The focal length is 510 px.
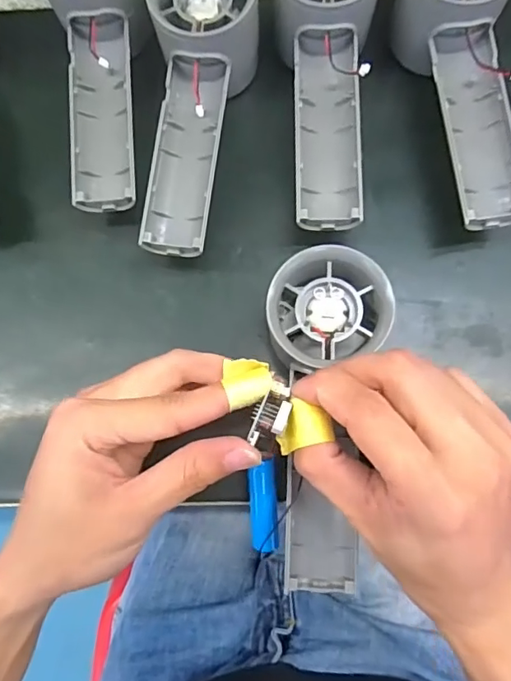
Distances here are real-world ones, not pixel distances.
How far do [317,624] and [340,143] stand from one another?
1.112ft

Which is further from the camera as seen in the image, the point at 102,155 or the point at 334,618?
the point at 334,618

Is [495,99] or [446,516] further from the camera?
[495,99]

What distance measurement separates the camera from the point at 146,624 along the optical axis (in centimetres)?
39.0

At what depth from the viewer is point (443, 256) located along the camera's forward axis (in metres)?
0.295

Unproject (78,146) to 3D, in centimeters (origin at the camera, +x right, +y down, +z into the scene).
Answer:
(-9.8, -10.7, 28.5)

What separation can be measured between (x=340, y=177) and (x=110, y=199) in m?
0.127

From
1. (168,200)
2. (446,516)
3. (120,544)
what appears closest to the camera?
(446,516)

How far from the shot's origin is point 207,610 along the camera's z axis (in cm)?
38.5

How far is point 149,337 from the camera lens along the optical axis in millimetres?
290

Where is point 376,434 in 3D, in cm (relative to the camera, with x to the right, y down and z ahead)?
(4.4, 3.5, 18.7)

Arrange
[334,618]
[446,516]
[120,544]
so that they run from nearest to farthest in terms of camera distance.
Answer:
[446,516] → [120,544] → [334,618]

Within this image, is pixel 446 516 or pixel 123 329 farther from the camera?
pixel 123 329

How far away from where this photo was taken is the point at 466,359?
283 millimetres

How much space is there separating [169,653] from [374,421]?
11.99 inches

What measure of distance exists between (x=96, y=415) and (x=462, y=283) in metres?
0.207

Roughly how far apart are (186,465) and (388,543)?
87mm

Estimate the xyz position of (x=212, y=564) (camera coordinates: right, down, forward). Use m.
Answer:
(-0.036, 0.186, 0.417)

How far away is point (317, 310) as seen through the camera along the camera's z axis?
0.246m

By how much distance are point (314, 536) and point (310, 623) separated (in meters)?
0.188

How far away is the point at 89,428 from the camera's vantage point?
206 mm

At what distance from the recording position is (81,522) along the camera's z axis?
0.205 m

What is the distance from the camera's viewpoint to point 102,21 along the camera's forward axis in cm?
28.5
